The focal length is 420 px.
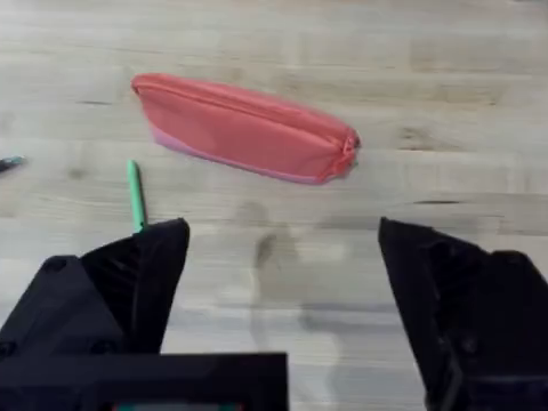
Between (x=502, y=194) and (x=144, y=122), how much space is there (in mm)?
411

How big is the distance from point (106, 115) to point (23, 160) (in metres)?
0.11

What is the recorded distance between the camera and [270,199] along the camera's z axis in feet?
1.53

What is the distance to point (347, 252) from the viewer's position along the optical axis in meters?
0.46

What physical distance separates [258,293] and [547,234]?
32.3cm

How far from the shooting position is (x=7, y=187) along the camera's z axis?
478mm

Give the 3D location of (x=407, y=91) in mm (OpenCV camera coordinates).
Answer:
(152, -130, 474)

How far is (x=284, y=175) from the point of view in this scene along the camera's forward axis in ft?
1.47

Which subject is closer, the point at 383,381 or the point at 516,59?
the point at 383,381

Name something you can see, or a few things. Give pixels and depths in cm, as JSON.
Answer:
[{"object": "green pen", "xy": [135, 195], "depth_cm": 46.5}, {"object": "bag", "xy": [242, 126], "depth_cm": 39.0}]

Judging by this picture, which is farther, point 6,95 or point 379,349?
point 6,95

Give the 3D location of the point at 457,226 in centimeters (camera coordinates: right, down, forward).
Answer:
(20.2, 2.3, 45.7)

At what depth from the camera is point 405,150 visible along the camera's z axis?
18.39 inches

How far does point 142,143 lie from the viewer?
1.567 ft

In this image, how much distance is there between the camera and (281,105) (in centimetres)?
38.8

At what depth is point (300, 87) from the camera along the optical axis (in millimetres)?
478

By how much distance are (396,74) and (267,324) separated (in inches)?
12.50
